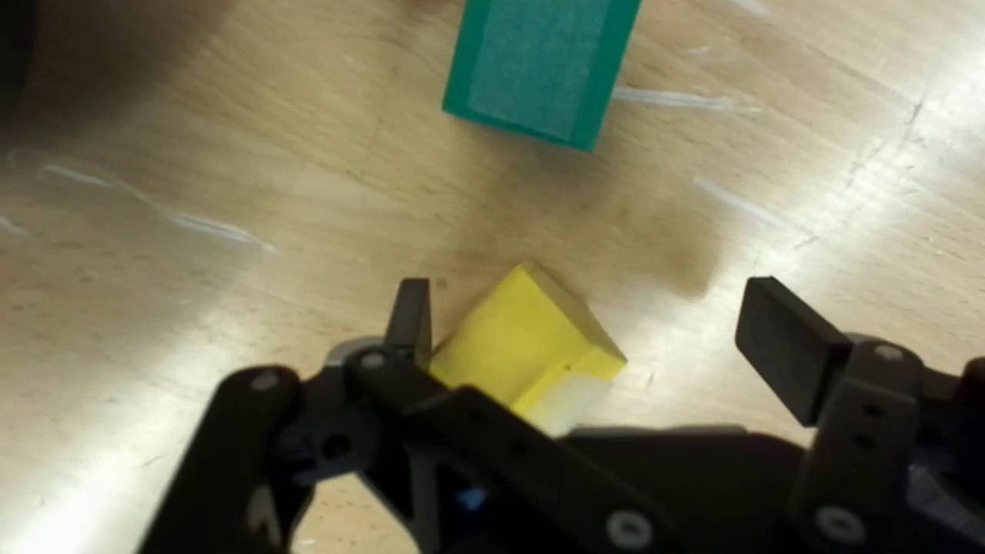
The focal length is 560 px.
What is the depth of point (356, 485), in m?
0.195
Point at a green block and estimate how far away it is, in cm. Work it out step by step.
Location: (542, 47)
Edge pixels: (459, 36), (615, 75)
Apparent size = √((615 − 459)² + (75 − 36)²) = 161 px
True size ≈ 3.7 cm
Distance = focal length × true size / apparent size = 560 × 3.7 / 161 = 12.9 cm
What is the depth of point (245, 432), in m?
0.092
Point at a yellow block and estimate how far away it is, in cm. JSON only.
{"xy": [532, 348], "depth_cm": 14.0}
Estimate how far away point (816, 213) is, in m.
0.168
